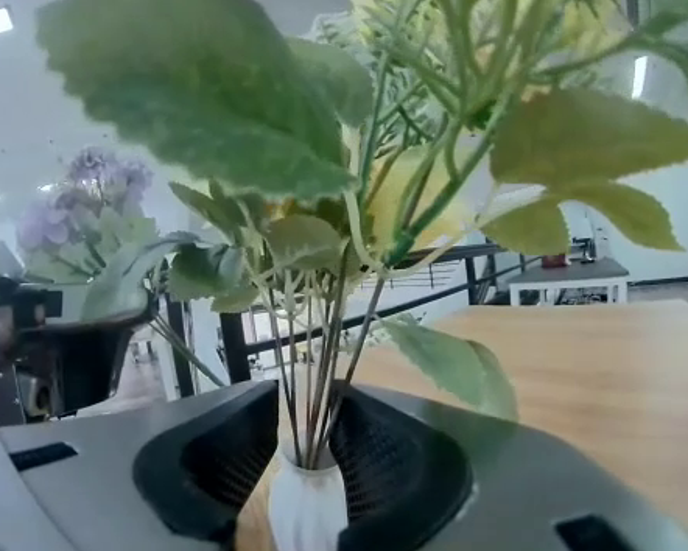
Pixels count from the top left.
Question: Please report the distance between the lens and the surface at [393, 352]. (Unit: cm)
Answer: I'd say 57 centimetres.

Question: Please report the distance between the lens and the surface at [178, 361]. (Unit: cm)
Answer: I'd say 51 centimetres.

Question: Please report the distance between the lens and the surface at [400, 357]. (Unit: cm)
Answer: I'd say 54 centimetres.

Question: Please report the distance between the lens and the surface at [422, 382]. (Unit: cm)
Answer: I'd say 41 centimetres.

